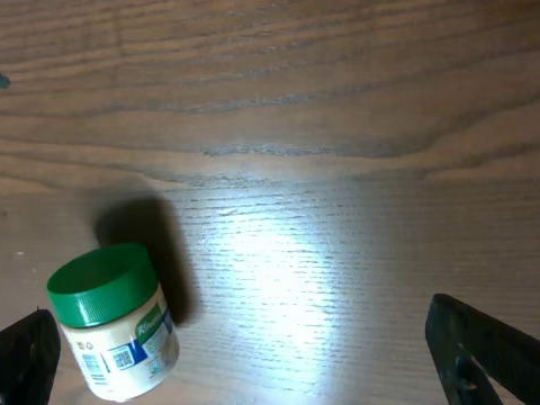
For the green lid at pixel x=105, y=282 versus the barcode at pixel x=90, y=359 in the camera frame, the vertical direction is up.
To line up with the barcode at pixel x=90, y=359, the gripper should sidestep left.
The sideways direction that takes the gripper away from the green lid at pixel x=105, y=282 is right.
